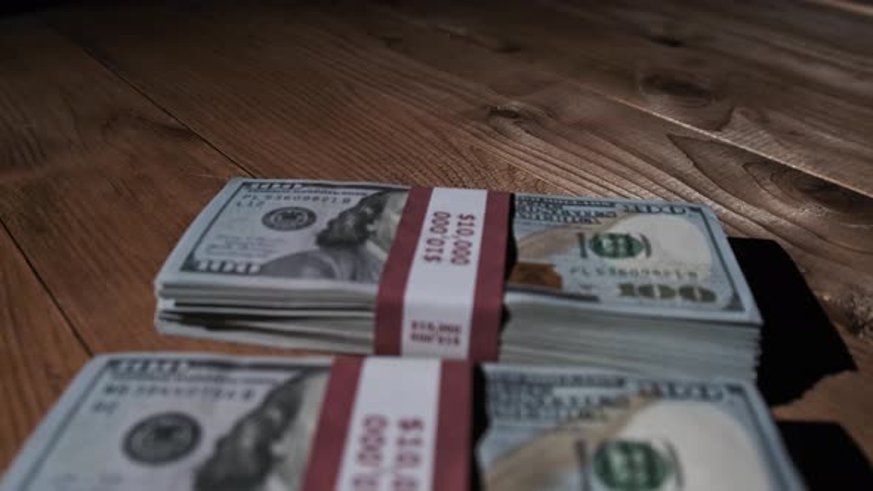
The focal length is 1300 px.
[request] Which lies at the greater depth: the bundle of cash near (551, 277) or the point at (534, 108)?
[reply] point at (534, 108)
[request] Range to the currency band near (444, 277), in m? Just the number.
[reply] 0.336
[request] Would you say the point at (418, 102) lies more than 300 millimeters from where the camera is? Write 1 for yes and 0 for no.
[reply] 1
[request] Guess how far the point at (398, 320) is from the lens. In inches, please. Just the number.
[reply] 13.0
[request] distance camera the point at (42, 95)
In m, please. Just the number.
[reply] 0.505
